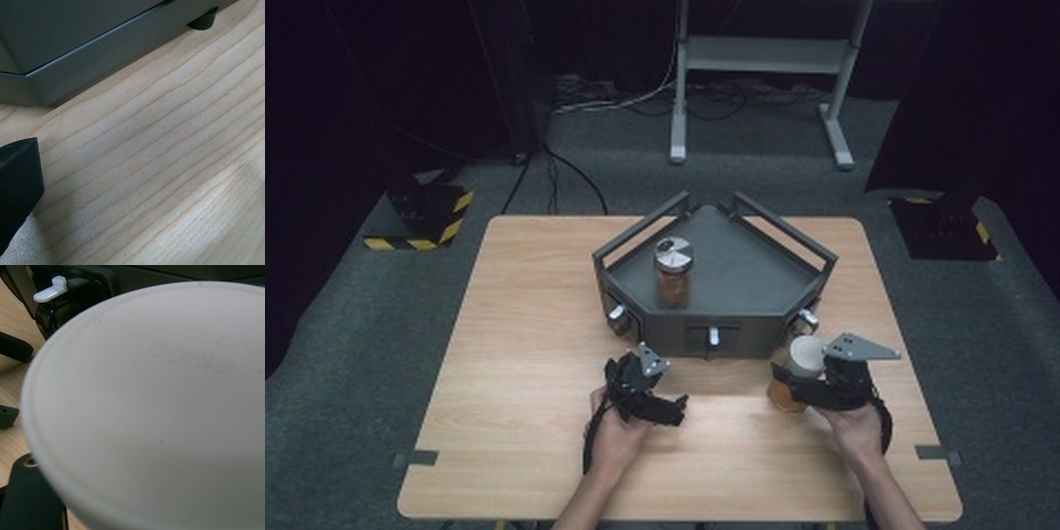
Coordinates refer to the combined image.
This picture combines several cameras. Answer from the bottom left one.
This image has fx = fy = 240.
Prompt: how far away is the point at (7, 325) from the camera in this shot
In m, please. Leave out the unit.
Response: 0.242

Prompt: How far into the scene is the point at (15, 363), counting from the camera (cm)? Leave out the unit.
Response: 19.4

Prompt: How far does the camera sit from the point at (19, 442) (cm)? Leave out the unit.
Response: 14.2

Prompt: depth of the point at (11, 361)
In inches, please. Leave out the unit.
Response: 7.7

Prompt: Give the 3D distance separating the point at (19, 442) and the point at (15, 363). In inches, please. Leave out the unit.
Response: 3.0

